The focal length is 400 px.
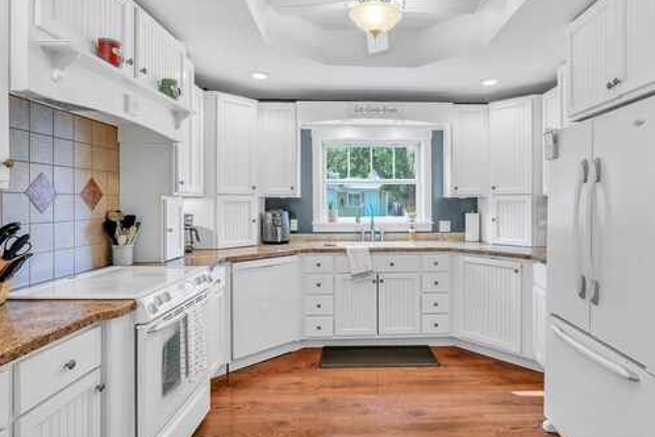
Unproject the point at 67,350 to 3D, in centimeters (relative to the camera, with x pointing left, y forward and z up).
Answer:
(86, 146, -44)

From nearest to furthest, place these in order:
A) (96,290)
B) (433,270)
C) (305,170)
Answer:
1. (96,290)
2. (433,270)
3. (305,170)

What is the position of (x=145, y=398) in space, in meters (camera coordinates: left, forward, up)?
(0.75, 1.80, -0.75)

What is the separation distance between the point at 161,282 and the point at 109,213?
846mm

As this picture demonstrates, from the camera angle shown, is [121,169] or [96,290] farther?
[121,169]

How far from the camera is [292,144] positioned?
3.75 m

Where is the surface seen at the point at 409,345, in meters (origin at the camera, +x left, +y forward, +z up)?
(-0.73, 3.53, -1.11)

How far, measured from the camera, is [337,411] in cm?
252

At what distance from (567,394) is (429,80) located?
97.2 inches

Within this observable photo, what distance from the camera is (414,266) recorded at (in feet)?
11.3

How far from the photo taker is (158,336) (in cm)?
191

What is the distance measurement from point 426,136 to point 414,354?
2.10 m

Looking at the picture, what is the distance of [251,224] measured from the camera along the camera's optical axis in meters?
3.69

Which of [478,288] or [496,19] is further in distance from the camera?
[478,288]

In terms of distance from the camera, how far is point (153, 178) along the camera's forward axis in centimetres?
280

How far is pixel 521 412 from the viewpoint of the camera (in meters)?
2.41

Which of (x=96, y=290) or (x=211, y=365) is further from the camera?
(x=211, y=365)

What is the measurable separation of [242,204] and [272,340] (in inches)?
46.4

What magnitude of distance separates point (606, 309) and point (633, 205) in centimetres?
48

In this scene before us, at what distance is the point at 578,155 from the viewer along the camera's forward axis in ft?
6.05

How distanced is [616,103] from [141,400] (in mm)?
2503

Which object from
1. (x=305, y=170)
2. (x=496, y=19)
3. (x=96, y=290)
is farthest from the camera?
(x=305, y=170)

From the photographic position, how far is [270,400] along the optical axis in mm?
2693
